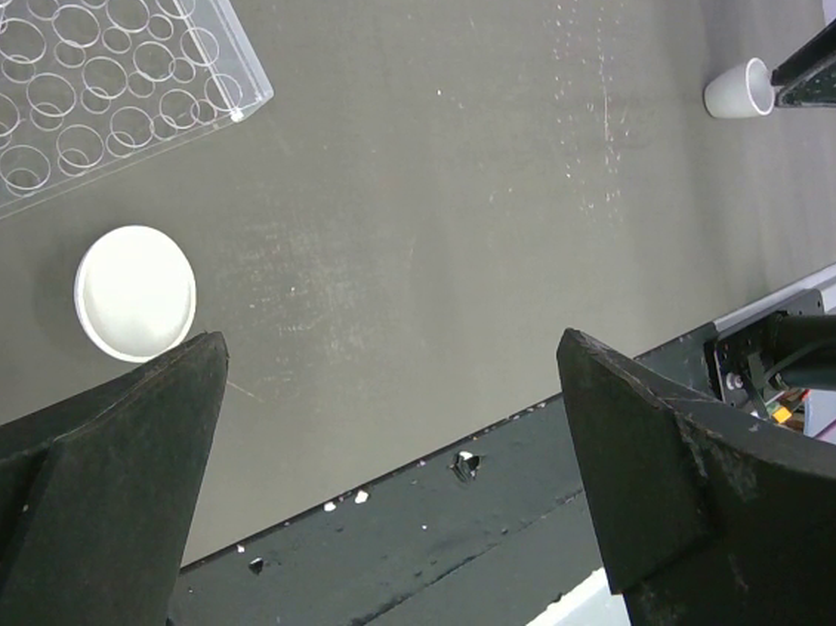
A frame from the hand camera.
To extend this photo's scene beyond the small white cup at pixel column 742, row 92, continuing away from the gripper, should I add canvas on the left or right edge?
right
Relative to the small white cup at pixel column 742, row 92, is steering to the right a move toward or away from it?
toward
